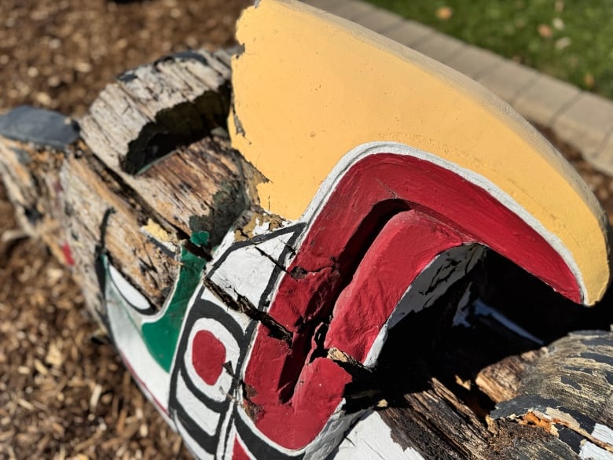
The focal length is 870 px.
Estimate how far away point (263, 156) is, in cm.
144.8
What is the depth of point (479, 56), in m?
3.096
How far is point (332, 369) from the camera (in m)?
1.443
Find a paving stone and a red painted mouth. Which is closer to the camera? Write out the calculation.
Paving stone: at (545, 99), depth ≈ 287.9 cm
Red painted mouth: at (372, 278), depth ≈ 140.3 cm
Compare the depths: 140.3 < 287.9
Closer to the camera: red painted mouth
